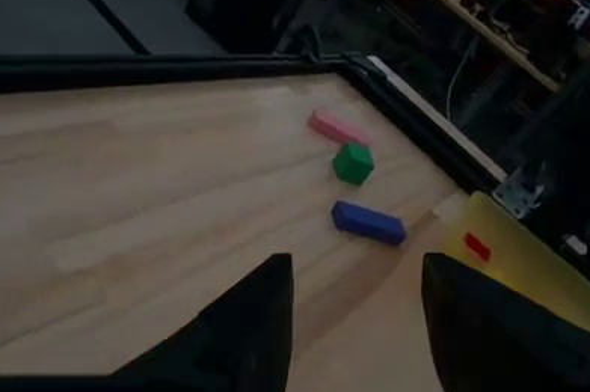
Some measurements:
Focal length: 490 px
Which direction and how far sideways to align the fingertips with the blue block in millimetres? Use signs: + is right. 31
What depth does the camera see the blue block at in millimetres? 454
